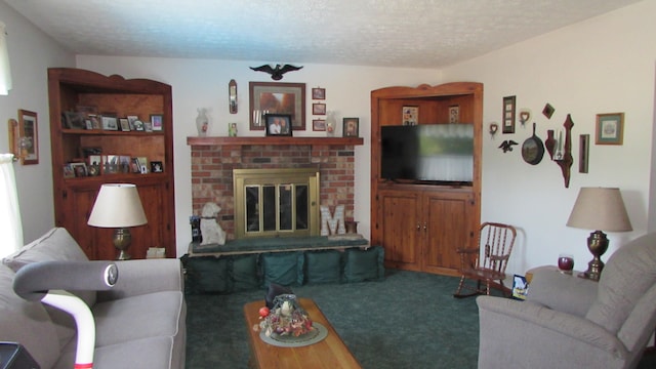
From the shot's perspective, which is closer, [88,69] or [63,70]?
[63,70]

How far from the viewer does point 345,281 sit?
4762 mm

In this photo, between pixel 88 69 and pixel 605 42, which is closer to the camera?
pixel 605 42

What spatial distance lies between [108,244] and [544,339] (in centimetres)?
403

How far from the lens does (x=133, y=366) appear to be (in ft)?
6.57

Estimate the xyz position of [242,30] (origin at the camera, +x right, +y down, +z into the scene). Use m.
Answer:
(-0.72, -1.29, 3.73)

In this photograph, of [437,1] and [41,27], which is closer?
[437,1]

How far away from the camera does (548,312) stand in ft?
7.38

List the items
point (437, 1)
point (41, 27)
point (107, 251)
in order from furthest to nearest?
point (107, 251) → point (41, 27) → point (437, 1)

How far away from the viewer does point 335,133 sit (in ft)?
17.5

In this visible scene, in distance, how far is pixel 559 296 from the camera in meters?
2.56

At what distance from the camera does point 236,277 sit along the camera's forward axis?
4.47 metres

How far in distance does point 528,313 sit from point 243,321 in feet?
7.55

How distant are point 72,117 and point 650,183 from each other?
4862 mm

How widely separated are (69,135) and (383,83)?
3.46 meters

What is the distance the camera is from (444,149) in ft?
16.5

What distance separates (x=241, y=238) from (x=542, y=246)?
3.09 m

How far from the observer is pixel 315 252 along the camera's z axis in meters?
4.75

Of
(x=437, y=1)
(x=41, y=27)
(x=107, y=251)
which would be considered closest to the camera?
(x=437, y=1)

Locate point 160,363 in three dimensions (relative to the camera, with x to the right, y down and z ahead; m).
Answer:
(-0.77, 0.83, 2.06)

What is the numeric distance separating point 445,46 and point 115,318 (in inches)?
143

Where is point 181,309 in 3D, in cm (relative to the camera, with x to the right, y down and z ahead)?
(-91, 77, 277)

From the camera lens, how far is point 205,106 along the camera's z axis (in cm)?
499
